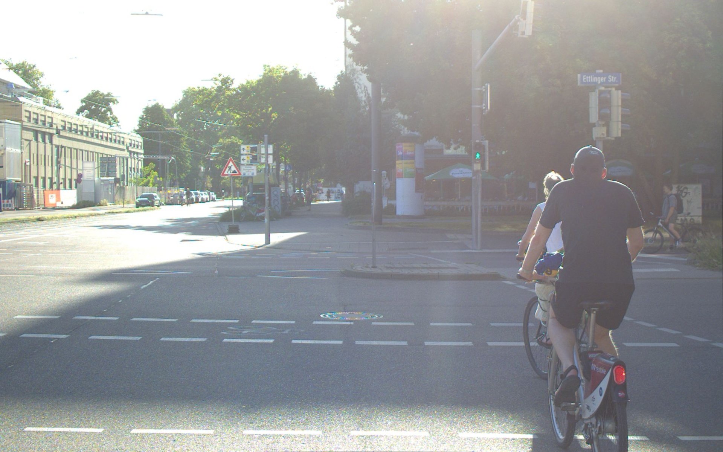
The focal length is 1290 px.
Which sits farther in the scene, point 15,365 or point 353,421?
point 15,365

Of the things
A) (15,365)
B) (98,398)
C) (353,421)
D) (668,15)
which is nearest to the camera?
(353,421)

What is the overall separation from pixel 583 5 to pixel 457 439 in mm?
33943

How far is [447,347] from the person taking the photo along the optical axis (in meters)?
13.0

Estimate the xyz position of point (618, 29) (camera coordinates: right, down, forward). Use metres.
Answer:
(7.96, -5.85, 39.56)

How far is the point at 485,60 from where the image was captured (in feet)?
138

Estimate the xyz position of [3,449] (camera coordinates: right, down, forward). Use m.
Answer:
(-2.11, 1.35, 7.68)

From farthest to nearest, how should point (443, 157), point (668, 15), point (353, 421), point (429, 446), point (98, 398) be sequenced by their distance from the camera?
point (443, 157)
point (668, 15)
point (98, 398)
point (353, 421)
point (429, 446)

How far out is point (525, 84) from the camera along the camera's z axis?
41.1 metres

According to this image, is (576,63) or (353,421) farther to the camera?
(576,63)

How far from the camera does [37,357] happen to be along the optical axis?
38.4ft

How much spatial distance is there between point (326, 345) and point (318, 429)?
181 inches

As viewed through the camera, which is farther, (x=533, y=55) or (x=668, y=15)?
(x=533, y=55)

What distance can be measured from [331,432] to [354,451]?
1.63ft

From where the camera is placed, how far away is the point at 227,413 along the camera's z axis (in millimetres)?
9018

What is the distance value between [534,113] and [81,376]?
32354mm

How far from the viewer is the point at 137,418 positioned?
8.87 meters

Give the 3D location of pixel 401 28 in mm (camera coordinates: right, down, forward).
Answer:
(1462, -6503, 43834)

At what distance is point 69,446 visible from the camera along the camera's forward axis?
7.80 m

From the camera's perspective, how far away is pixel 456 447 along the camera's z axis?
26.2 feet

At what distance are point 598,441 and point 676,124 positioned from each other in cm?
3754

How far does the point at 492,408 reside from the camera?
9464mm

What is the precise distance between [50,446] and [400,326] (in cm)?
745
